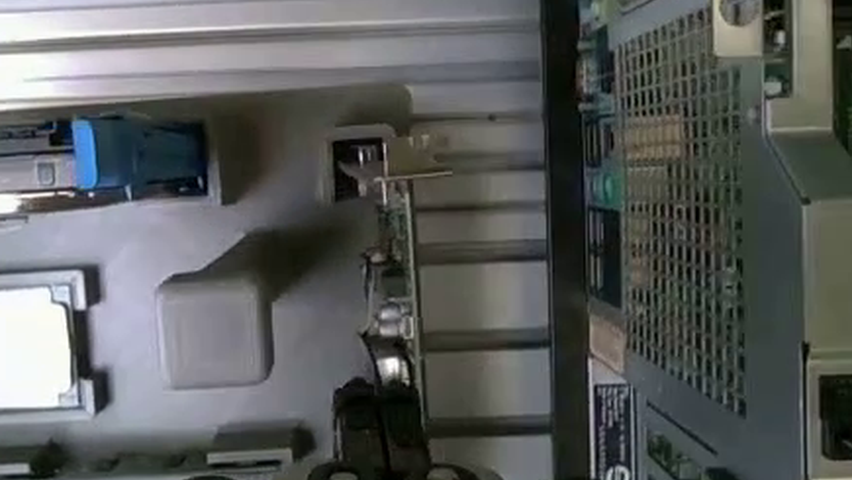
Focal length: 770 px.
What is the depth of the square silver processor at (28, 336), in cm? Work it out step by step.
Physical span ≈ 6.2 cm
Edge pixels: (25, 273), (34, 417)
Span in pixels = √((34 - 25)² + (417 - 273)²) = 144 px
Depth = focal length × physical span / span in pixels = 770 × 6.2 / 144 = 33.2 cm
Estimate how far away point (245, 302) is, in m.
0.195
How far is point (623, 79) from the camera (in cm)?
27.6
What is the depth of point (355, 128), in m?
0.295
